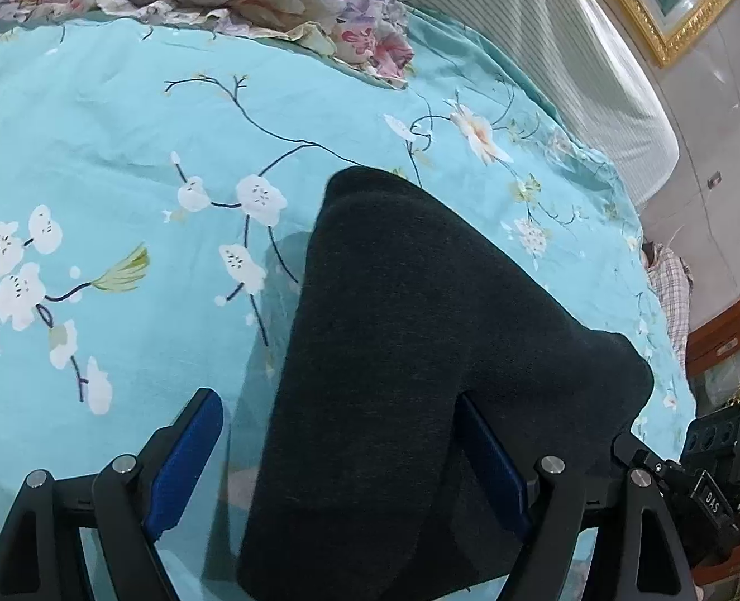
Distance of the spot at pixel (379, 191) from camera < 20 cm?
yes
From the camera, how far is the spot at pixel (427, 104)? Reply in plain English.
I'd estimate 33.9 cm.
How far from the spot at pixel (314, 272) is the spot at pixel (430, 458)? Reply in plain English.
Roughly 7.1 cm.
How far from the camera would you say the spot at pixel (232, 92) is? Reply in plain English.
Depth: 18.6 cm.
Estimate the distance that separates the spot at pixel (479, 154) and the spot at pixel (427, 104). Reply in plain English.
Just about 8.2 cm.
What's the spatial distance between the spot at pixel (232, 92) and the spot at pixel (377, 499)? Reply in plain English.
They're about 23.9 cm apart.
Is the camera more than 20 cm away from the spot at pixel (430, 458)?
no
